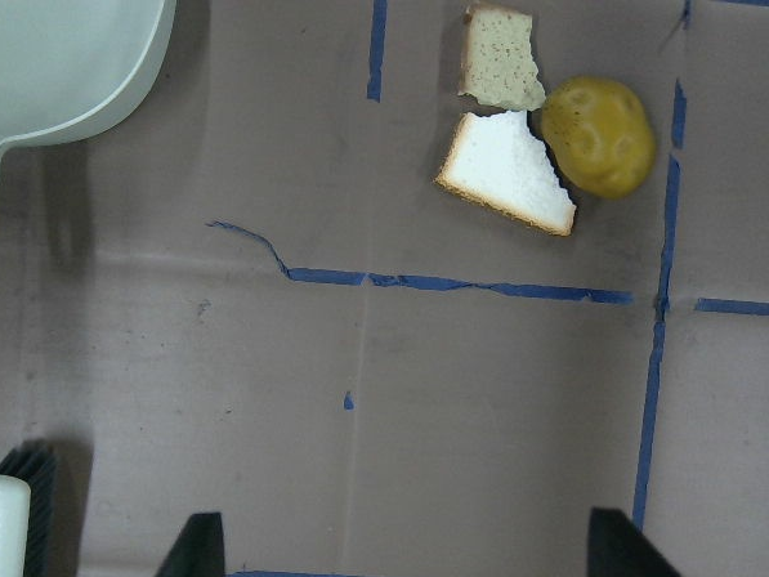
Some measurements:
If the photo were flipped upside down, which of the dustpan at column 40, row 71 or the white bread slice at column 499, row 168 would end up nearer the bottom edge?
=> the dustpan
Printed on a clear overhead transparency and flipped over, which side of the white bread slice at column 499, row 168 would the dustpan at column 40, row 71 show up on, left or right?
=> right
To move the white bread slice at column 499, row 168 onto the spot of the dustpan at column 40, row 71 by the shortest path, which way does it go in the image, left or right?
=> left
